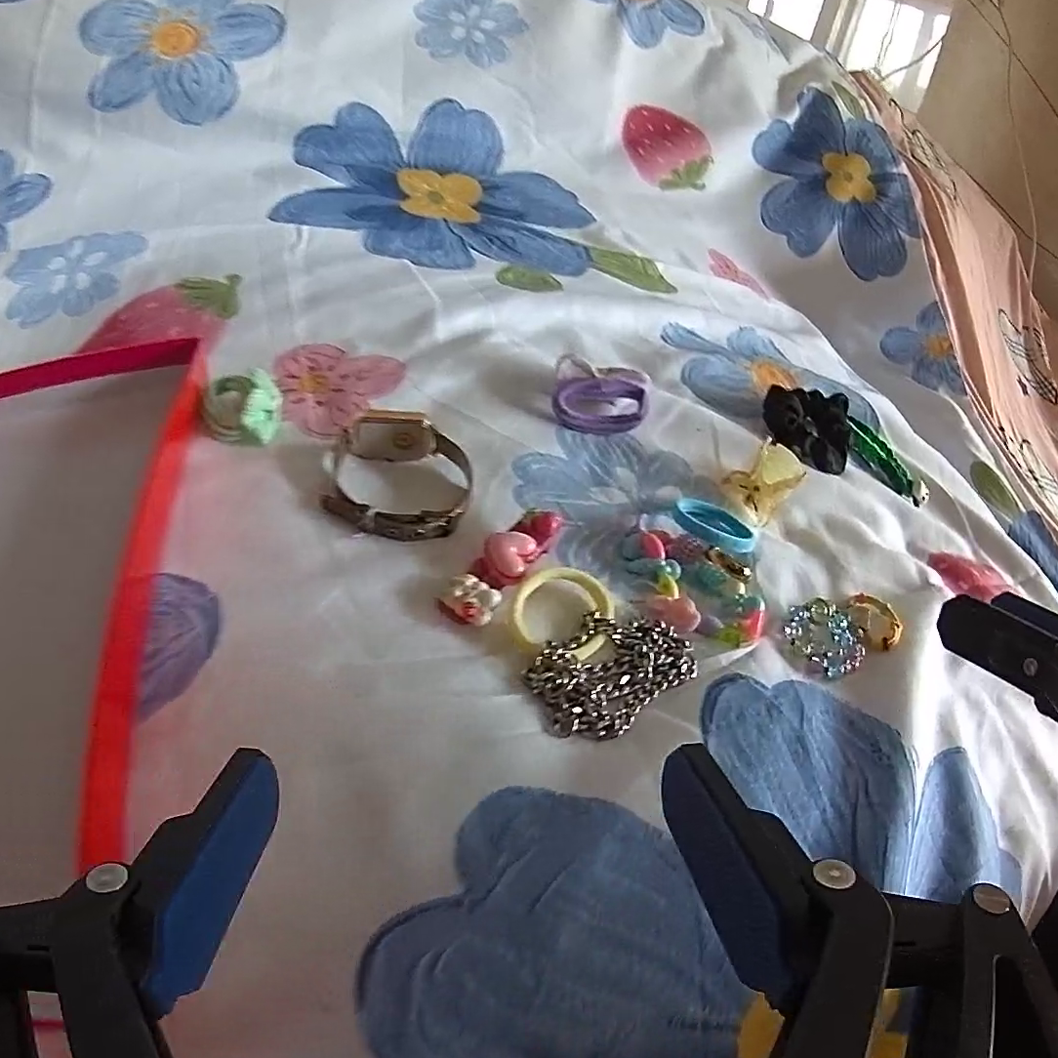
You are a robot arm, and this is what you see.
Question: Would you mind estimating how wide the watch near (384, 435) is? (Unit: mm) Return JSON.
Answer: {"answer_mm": 62}

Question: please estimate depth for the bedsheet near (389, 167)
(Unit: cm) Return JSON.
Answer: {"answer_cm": 44}

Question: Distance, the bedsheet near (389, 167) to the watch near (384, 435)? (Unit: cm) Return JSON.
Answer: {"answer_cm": 37}

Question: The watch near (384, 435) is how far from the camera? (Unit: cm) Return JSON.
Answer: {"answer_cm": 25}

